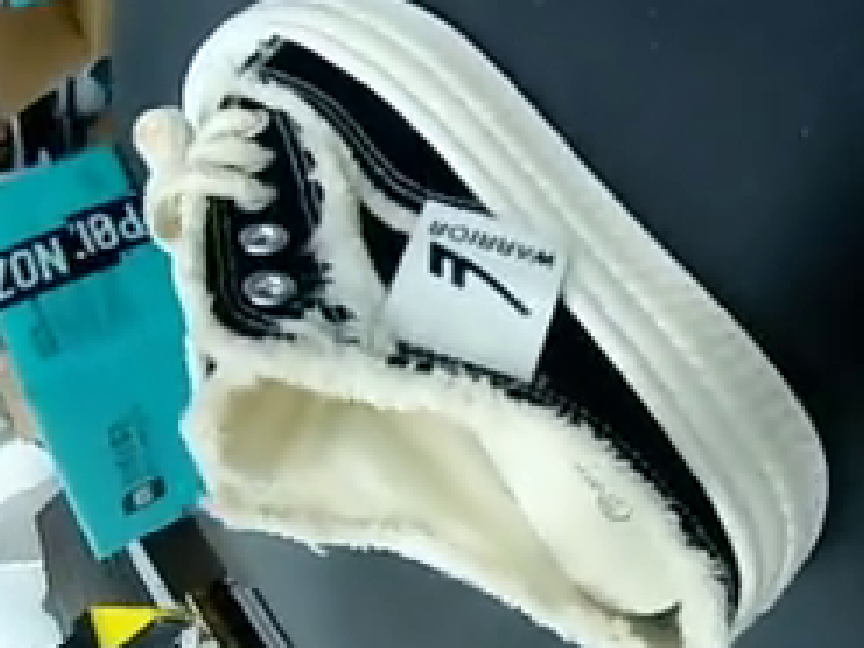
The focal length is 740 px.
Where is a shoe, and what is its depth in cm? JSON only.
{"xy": [582, 443], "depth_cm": 15.1}
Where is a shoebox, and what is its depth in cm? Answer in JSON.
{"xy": [85, 309], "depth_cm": 46.1}
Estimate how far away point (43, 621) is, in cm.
292.4
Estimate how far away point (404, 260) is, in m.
0.159
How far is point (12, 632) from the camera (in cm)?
284.5
